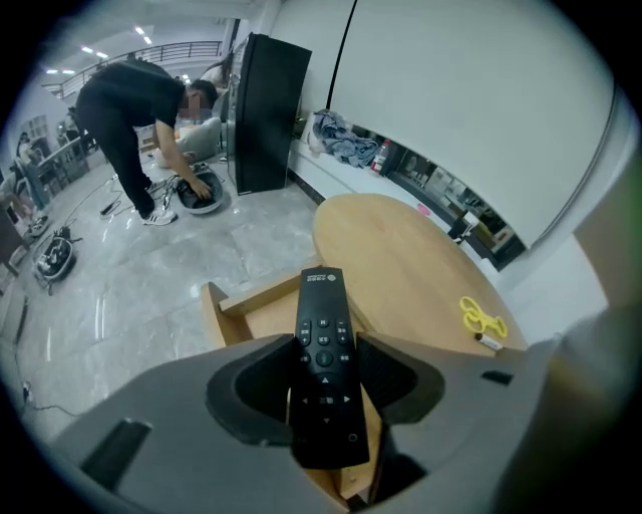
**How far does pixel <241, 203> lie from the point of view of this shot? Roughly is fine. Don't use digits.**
Ninety-five centimetres

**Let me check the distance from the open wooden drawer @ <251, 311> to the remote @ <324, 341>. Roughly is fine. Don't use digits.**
Twenty-two centimetres

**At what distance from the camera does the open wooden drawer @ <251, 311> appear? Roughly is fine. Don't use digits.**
Twenty-six centimetres

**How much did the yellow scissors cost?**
The photo can't show that.

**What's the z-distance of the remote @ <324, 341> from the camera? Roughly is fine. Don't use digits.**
Ten centimetres

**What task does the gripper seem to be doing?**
It seems to be putting a remote into an open drawer or taking it out.

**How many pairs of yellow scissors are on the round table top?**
One pair.

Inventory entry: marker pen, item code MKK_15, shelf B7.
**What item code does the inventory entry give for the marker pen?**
The item code for the marker pen is MKK_15.

